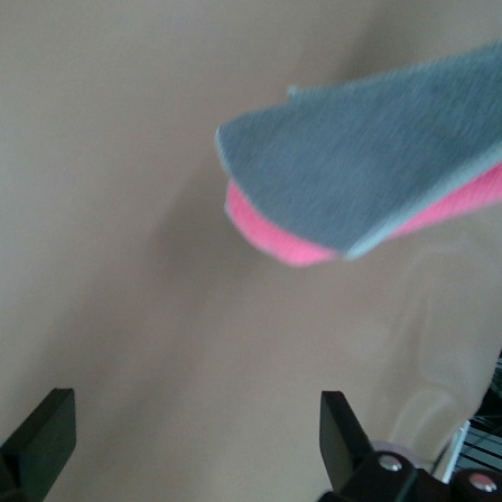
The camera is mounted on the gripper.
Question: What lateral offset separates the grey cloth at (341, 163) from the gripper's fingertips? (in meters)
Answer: 0.076m right

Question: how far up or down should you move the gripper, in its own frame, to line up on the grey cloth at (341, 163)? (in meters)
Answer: 0.098m up

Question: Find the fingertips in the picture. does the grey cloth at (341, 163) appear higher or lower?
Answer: higher

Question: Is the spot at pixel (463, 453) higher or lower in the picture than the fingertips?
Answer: lower

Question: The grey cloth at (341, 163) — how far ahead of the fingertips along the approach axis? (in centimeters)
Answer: 9.6cm

